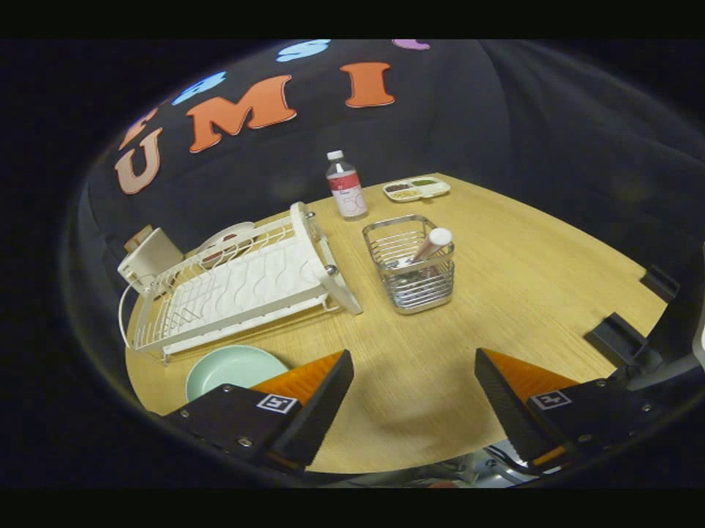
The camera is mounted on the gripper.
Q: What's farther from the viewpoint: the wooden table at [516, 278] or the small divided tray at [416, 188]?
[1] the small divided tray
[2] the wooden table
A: 1
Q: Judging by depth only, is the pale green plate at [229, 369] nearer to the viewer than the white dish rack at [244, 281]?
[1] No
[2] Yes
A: 2
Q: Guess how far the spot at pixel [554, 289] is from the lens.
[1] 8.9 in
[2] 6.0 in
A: 1
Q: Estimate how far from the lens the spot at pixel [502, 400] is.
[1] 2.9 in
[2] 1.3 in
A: 1
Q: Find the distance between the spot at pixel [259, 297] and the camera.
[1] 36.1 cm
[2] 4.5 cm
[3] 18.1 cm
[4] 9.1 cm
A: 1
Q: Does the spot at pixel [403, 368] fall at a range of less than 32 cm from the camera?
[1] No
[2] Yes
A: 2
